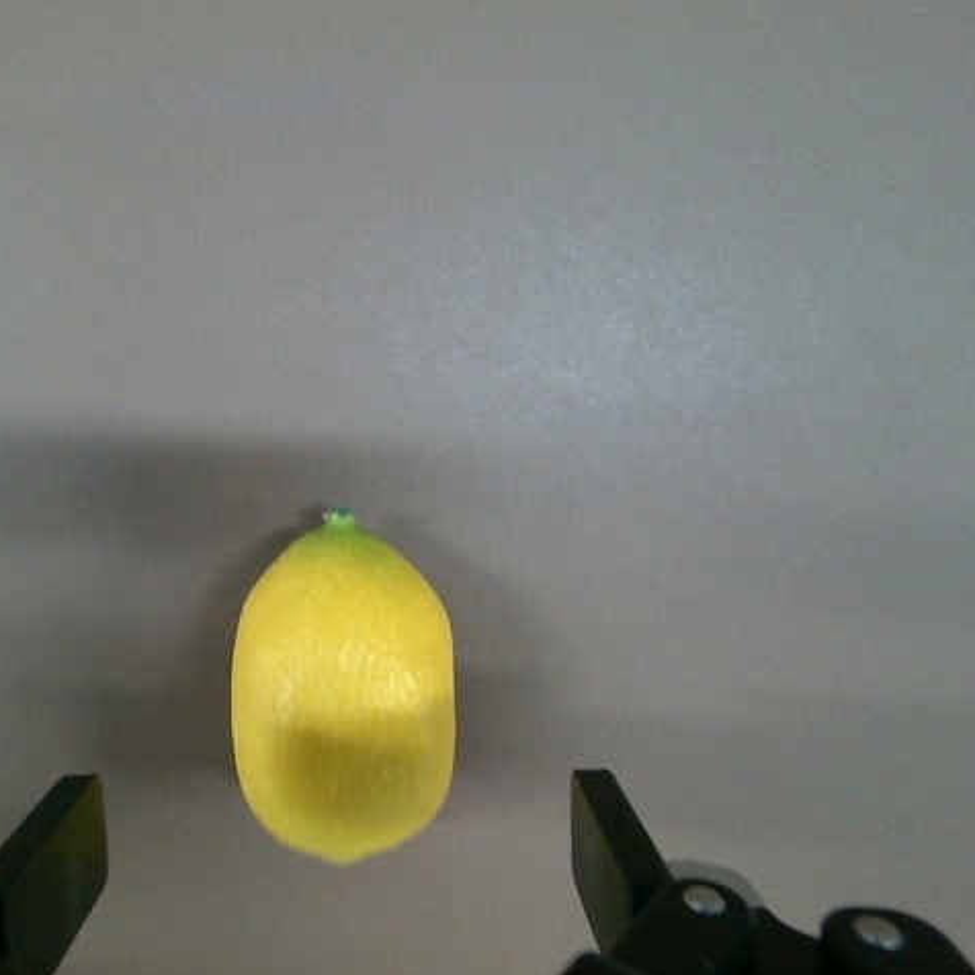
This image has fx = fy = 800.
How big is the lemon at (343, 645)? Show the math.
Actual span: about 9.2 cm
Opposite edges: (343, 511), (343, 863)
Span in pixels = 863 - 511 = 352 px
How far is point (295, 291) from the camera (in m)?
0.229
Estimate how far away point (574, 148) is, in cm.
22.4
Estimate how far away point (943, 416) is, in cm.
23.0
